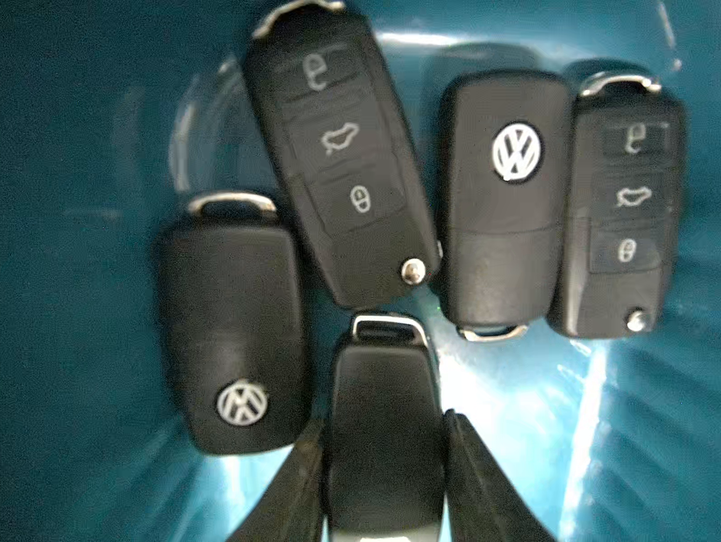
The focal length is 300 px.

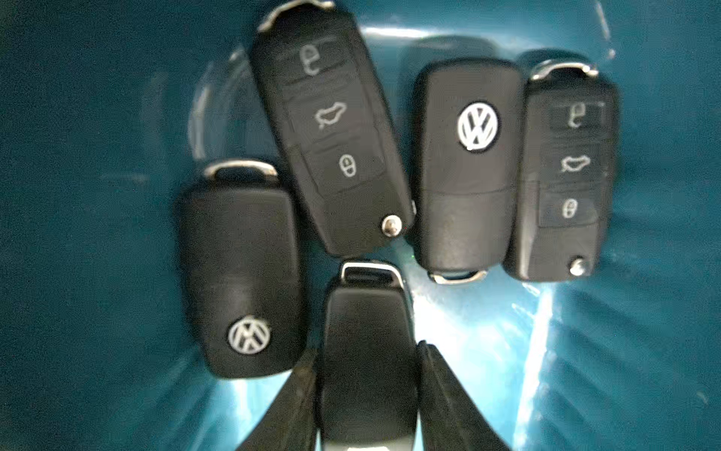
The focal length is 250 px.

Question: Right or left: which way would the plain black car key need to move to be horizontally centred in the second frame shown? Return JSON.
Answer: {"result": "left"}

